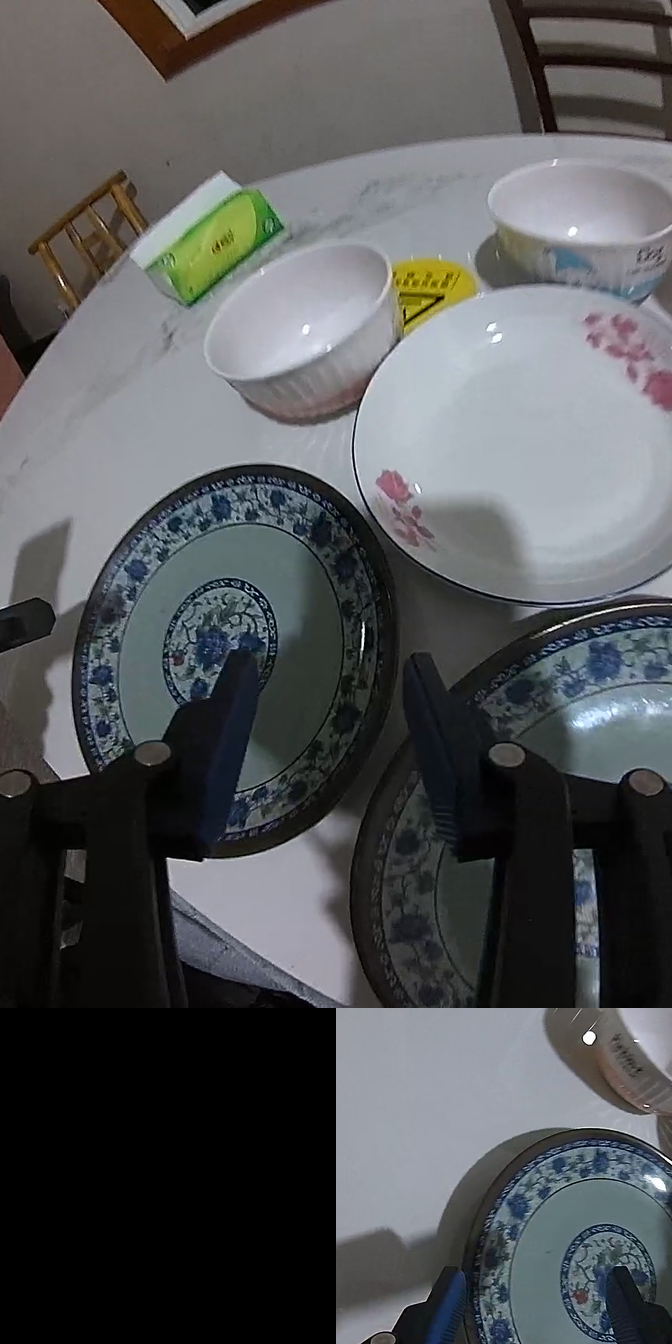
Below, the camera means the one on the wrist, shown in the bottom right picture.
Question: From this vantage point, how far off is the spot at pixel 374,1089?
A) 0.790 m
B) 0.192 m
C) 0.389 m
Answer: B) 0.192 m

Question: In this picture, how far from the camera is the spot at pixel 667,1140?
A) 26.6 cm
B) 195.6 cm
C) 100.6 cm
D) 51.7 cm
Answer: A) 26.6 cm

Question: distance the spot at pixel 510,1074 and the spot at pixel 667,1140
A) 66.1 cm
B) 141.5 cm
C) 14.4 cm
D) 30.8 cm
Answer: C) 14.4 cm

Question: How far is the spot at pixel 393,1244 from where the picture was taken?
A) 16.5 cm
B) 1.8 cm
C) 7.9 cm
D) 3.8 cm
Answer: A) 16.5 cm

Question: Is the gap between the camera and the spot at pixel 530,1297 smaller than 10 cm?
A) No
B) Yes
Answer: A) No

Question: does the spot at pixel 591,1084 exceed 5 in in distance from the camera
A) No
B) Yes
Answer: B) Yes

